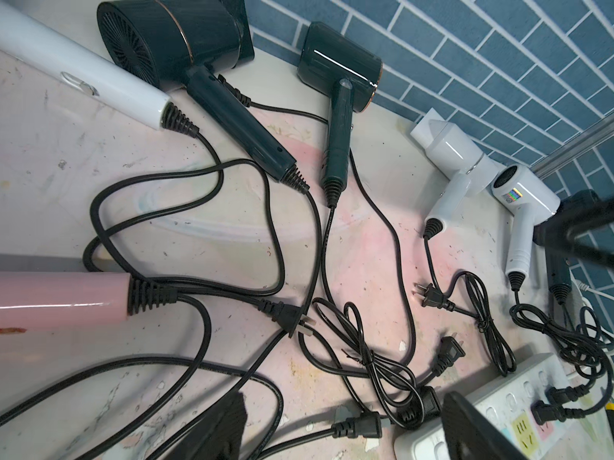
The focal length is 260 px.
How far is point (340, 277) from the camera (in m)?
0.284
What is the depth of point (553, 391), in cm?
32.6
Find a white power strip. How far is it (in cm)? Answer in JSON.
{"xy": [505, 398], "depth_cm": 29.0}
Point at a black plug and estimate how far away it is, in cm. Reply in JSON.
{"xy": [364, 425], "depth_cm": 21.6}
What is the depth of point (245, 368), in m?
0.209
